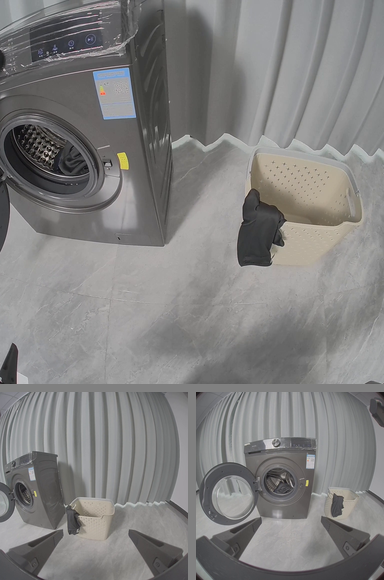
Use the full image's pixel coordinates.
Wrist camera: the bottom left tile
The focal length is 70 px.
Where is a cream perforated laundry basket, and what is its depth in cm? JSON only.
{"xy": [95, 518], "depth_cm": 51.9}
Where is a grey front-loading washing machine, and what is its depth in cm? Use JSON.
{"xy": [37, 488], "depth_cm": 50.5}
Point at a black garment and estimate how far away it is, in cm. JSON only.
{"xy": [73, 519], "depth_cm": 50.4}
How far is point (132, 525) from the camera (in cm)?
79.9
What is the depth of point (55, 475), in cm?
75.8
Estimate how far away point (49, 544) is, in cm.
6.2
